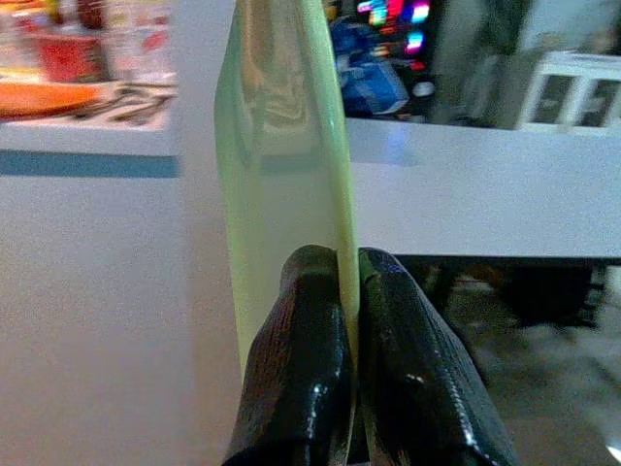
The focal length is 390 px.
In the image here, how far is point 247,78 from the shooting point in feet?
0.500

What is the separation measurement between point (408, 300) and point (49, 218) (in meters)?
0.650

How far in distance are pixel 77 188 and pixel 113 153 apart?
0.081 m

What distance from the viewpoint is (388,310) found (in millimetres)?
66

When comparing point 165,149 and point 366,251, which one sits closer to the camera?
point 366,251

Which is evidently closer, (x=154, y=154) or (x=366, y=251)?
(x=366, y=251)

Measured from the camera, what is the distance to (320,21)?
6.9 cm

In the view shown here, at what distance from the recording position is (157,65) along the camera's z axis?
81.0cm

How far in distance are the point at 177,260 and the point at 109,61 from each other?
50.3cm

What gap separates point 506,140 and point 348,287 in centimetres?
107.4

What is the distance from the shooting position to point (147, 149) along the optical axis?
0.533 meters

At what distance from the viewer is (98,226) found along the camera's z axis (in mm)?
593

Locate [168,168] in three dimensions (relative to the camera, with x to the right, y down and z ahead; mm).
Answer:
(-201, -87, 556)

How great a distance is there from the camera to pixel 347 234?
2.88 inches

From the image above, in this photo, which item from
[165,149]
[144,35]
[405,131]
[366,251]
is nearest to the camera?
[366,251]

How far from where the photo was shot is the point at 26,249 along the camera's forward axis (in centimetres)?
59.9

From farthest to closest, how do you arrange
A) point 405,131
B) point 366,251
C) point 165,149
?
point 405,131
point 165,149
point 366,251

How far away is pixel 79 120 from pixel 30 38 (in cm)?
49.4

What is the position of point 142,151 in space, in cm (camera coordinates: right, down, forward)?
(-22.9, -10.6, 53.3)

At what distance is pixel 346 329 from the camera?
6.8 cm

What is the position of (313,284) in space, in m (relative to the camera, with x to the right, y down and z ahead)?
(0.001, 0.010, 0.071)

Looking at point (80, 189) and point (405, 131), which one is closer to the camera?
point (80, 189)

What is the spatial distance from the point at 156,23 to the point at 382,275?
2.881 feet
